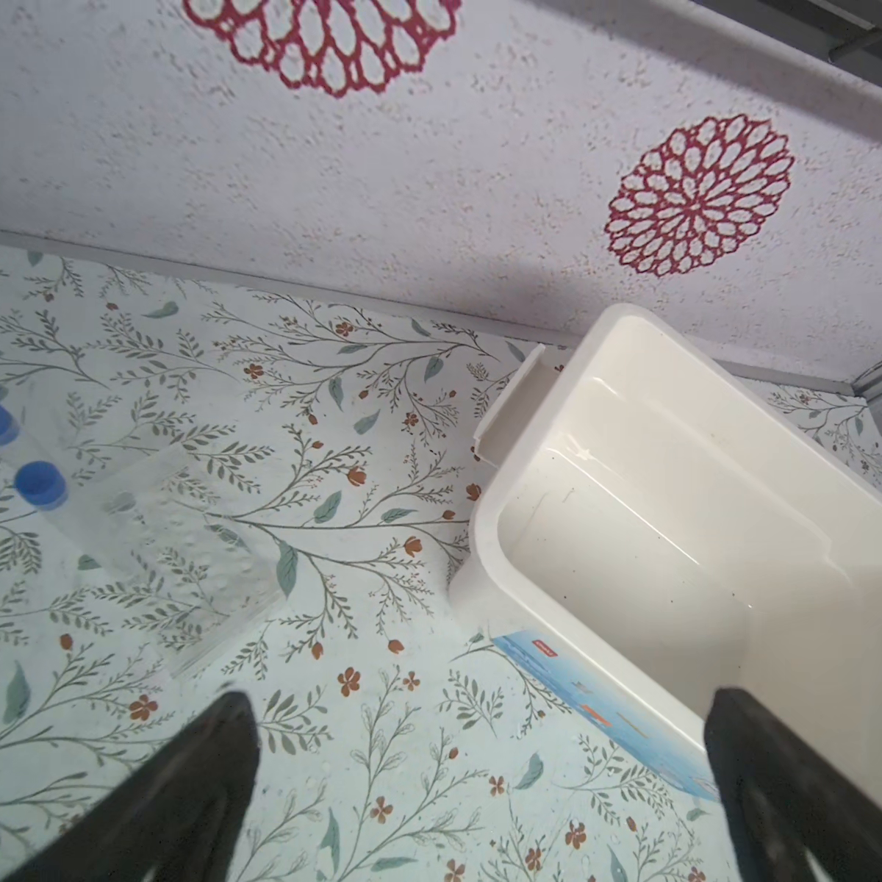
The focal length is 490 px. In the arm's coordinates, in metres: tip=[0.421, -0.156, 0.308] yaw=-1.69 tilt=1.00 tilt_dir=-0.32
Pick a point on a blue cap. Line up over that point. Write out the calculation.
Blue cap: at (40, 482)
Spot straight below the gripper: (355, 728)
Gap right in the image ≈ -0.155 m
Gap up in the image ≈ 0.086 m
Image right, in the arm's axes = (cos(yaw), sin(yaw)) = (cos(-1.69), sin(-1.69)) = (-0.119, -0.993)
Image up, in the arm's axes = (-sin(yaw), cos(yaw)) = (0.993, -0.119)
Move = gap right · image right + gap up · image up = -0.155 · (-0.119, -0.993) + 0.086 · (0.993, -0.119) = (0.104, 0.144) m
Goal = tip + move = (0.421, -0.156) + (0.104, 0.144) = (0.525, -0.012) m
Length of the move = √(0.104² + 0.144²) = 0.178 m
Lined up to begin with (within 0.02 m)? 0.178 ≥ 0.02, so no
